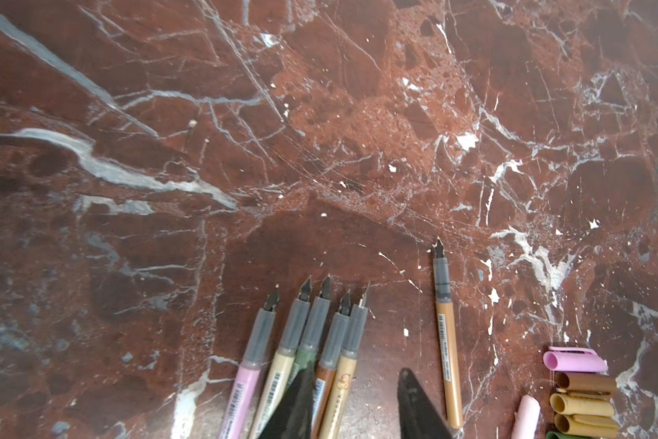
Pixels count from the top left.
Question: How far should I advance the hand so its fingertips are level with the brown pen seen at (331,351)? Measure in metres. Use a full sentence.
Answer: The remaining forward travel before the fingers are even with the brown pen seen at (331,351) is 0.055 metres.

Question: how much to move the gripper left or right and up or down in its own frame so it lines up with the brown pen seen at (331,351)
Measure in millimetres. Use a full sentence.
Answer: In the gripper's frame, pointing the fingers straight at the brown pen seen at (331,351) calls for a shift of 13 millimetres left and 47 millimetres down.

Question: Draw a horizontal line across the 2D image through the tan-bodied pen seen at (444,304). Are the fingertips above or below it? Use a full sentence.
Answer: In the 2D image, the fingertips are below the tan-bodied pen seen at (444,304).

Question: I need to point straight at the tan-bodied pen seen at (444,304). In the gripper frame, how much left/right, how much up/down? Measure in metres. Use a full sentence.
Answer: To center the tan-bodied pen seen at (444,304) on the tool axis, the gripper moves 0.066 metres right and 0.041 metres down.

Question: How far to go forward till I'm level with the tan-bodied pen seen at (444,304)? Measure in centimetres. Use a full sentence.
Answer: The forward distance from the fingertips along the gripper's axis to the tan-bodied pen seen at (444,304) is 8.8 centimetres.

